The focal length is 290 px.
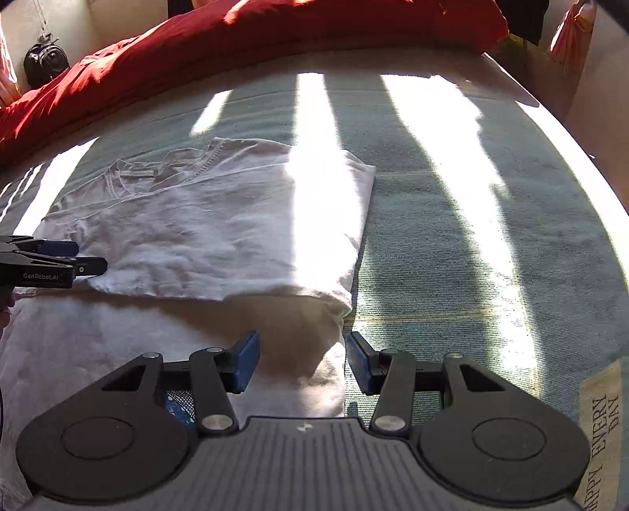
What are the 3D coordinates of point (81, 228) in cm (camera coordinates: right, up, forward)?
(-28.5, 5.5, 29.7)

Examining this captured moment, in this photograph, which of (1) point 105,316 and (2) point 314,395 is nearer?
(2) point 314,395

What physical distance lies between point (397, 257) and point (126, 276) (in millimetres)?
238

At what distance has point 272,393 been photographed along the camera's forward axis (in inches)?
6.99

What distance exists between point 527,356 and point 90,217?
19.13 inches

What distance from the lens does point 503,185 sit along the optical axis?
25.4cm

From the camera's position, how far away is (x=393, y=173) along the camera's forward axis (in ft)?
0.897

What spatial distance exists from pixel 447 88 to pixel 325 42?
27.4cm

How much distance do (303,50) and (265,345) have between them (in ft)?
1.901

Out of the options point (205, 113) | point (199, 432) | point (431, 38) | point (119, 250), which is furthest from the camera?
point (431, 38)

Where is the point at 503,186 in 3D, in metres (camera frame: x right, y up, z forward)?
(0.214, 0.090, 0.253)

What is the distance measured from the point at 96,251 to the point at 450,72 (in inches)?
24.71

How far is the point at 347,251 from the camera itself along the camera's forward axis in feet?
0.732

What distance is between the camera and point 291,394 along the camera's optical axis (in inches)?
6.92

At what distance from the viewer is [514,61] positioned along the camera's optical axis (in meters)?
0.524

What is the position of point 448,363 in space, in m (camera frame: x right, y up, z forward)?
(0.046, -0.029, 0.082)

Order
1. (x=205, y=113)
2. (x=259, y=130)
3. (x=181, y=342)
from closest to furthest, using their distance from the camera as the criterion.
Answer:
(x=181, y=342) < (x=259, y=130) < (x=205, y=113)

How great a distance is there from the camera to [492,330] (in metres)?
0.184

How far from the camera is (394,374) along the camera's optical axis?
8.2 cm

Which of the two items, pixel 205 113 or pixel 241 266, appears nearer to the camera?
pixel 241 266

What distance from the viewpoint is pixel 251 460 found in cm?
4.5

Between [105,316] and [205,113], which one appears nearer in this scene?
[105,316]

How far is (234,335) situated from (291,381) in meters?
0.052
